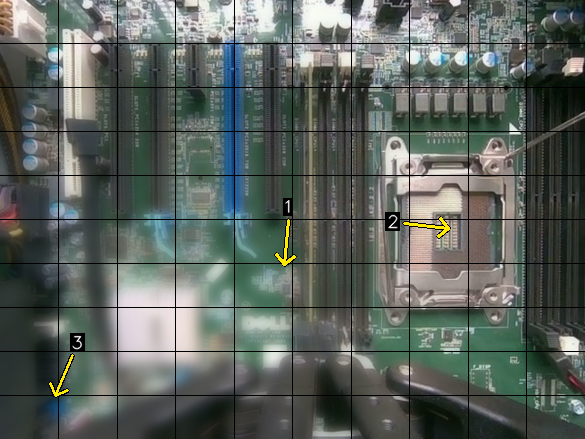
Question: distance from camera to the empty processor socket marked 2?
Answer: 19.6cm

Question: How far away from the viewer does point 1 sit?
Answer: 19.9cm

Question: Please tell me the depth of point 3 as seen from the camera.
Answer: 19.3cm

